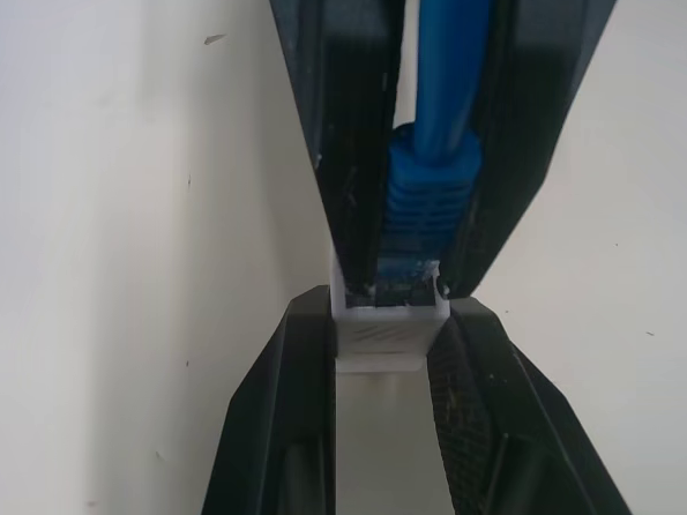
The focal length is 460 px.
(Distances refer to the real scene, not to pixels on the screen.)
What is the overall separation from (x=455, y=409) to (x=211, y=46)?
0.407ft

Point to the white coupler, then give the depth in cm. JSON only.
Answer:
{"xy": [382, 333], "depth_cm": 8.3}

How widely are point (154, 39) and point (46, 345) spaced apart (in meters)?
0.09

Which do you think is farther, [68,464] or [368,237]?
[68,464]

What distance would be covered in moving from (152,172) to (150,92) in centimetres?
2.6

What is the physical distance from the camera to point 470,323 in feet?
0.25

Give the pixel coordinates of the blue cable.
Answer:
[439, 89]

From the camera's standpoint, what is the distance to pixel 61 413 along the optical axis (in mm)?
108

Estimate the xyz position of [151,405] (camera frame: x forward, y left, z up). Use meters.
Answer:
(0.108, 0.046, -0.036)

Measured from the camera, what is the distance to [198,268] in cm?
11.8

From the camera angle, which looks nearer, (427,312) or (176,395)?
(427,312)

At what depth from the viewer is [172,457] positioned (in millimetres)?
105

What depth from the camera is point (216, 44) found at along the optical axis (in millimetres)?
138

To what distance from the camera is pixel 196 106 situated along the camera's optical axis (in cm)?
13.3

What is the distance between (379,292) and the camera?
7.8 cm

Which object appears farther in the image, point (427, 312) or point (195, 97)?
point (195, 97)

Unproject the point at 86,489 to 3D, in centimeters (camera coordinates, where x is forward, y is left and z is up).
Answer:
(10.2, 5.9, -5.3)

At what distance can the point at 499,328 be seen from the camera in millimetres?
76
